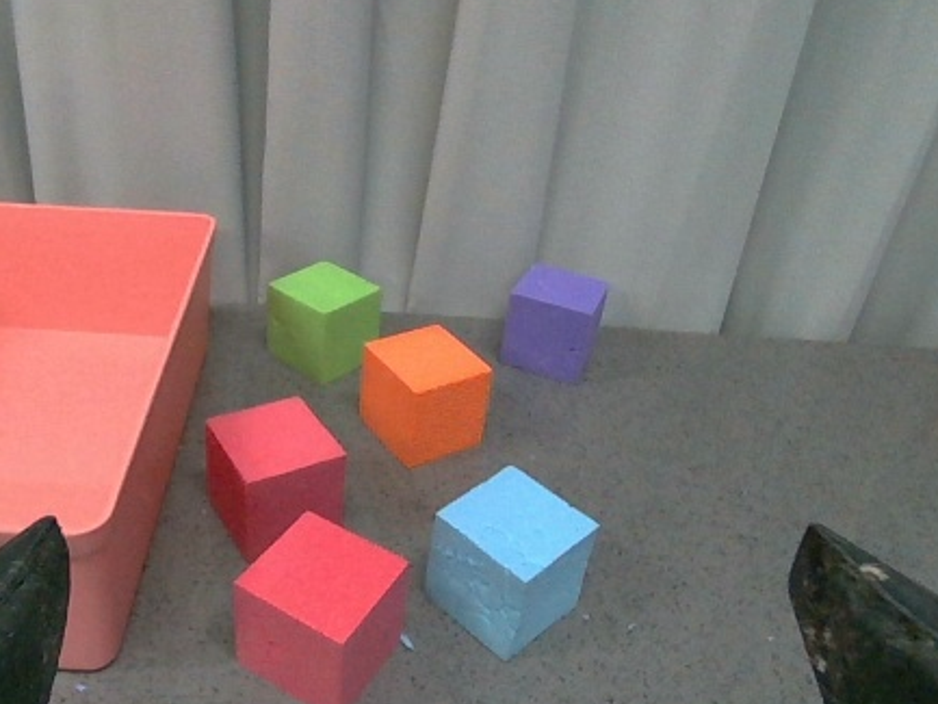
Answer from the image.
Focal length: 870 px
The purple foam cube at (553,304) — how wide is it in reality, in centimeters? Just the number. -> 6.6
